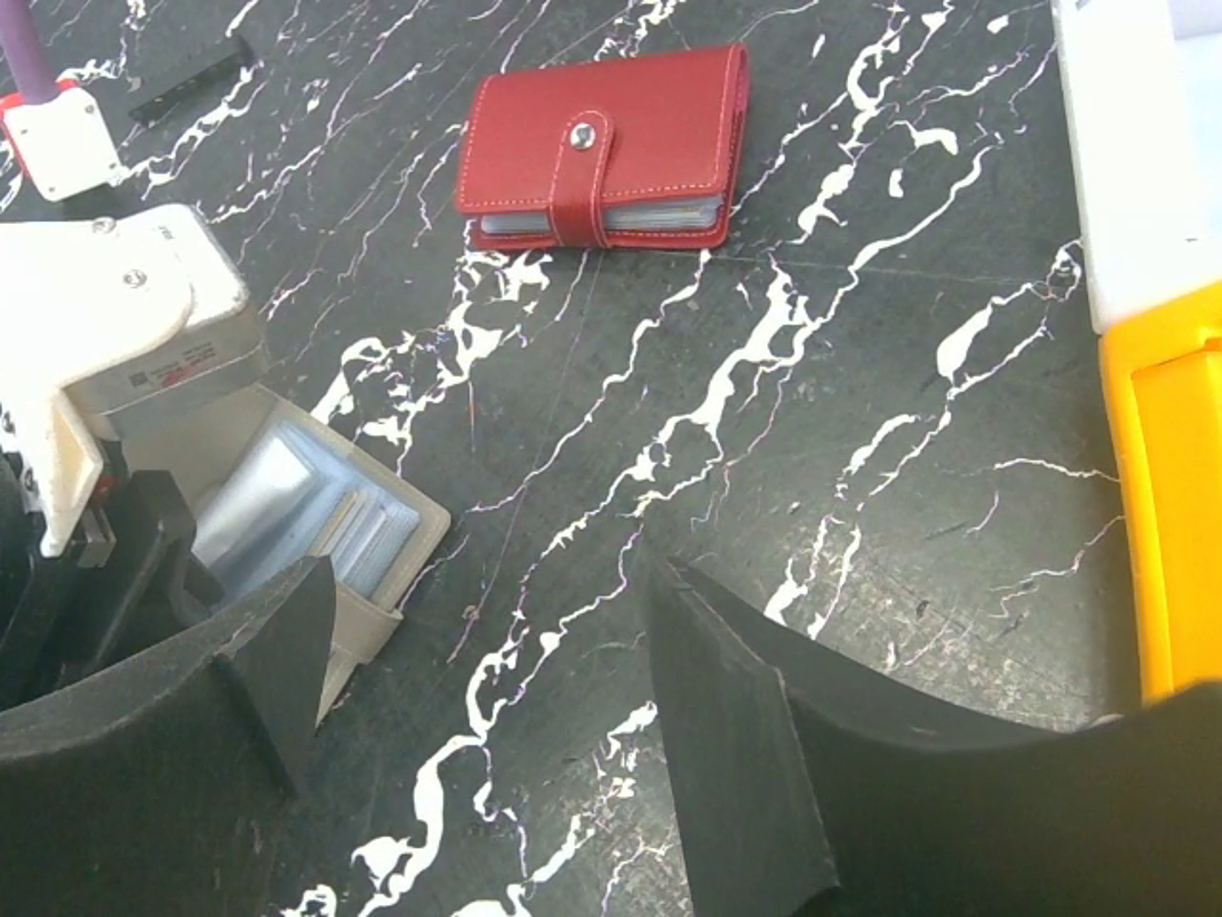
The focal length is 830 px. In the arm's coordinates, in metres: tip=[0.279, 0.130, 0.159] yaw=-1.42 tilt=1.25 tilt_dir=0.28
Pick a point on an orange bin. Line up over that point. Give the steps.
Orange bin: at (1207, 354)
Spot straight below the gripper: (633, 656)
Error right in the picture ≈ 0.156 m
Error up in the picture ≈ 0.055 m
Picture right, in the arm's axes = (cos(yaw), sin(yaw)) = (cos(-1.42), sin(-1.42)) = (0.150, -0.989)
Picture up, in the arm's axes = (-sin(yaw), cos(yaw)) = (0.989, 0.150)
Move = error right × picture right + error up × picture up = 0.156 × (0.150, -0.989) + 0.055 × (0.989, 0.150) = (0.078, -0.146) m
Goal = tip + move = (0.279, 0.130) + (0.078, -0.146) = (0.357, -0.016) m
Length of the move = √(0.078² + (-0.146)²) = 0.166 m
Lined up to begin with (within 0.02 m)? 0.166 ≥ 0.02, so no
